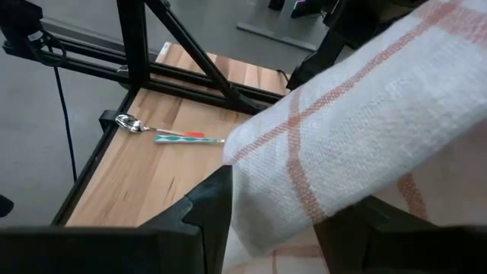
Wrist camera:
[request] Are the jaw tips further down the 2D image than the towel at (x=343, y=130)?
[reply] Yes.
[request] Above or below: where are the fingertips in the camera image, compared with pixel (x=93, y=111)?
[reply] In the camera image, the fingertips are below pixel (x=93, y=111).
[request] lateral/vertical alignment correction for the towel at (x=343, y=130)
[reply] 2.2 cm to the right and 2.9 cm up in the tool frame.
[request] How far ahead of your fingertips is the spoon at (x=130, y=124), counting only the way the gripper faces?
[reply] The spoon at (x=130, y=124) is 35.3 cm ahead.
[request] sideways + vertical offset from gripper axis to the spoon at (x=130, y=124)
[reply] The alignment correction needed for the spoon at (x=130, y=124) in the tool frame is 22.7 cm to the left and 9.1 cm down.
